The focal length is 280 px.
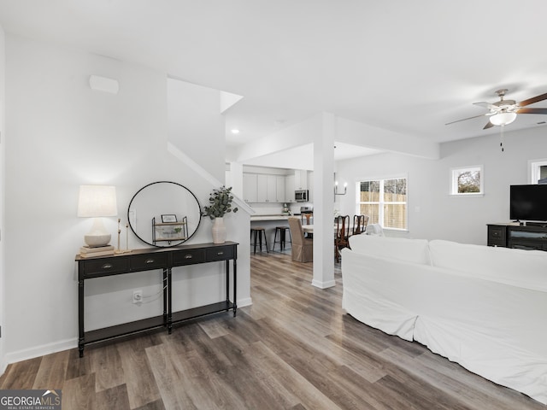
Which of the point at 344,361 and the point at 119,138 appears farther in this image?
the point at 119,138

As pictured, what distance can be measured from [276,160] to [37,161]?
5758 mm

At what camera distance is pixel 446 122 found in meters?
5.04

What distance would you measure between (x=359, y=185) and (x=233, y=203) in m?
6.25

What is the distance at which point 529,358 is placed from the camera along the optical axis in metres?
1.85

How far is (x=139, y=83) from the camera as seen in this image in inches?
115

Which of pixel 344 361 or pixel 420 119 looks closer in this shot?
pixel 344 361

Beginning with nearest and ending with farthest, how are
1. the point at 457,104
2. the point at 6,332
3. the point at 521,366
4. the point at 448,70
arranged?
1. the point at 521,366
2. the point at 6,332
3. the point at 448,70
4. the point at 457,104

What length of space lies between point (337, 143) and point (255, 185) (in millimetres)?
2470

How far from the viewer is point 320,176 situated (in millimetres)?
4289

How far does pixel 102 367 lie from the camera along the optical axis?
219 centimetres

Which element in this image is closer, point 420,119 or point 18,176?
point 18,176

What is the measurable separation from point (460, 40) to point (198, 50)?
2389mm

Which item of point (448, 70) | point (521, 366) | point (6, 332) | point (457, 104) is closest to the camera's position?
point (521, 366)

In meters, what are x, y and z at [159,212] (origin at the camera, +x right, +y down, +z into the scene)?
(-1.22, 0.08, 2.99)

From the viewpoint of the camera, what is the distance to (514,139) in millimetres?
5656

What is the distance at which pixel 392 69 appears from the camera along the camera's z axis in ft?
10.0

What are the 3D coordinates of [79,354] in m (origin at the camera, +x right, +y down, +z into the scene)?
(-1.62, 1.25, 2.34)

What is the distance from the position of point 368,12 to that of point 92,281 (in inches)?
129

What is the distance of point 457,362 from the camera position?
2.19 metres

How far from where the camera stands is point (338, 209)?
9.28m

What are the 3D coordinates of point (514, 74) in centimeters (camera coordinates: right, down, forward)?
(274, -148, 318)

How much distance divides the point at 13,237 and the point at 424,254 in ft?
11.7
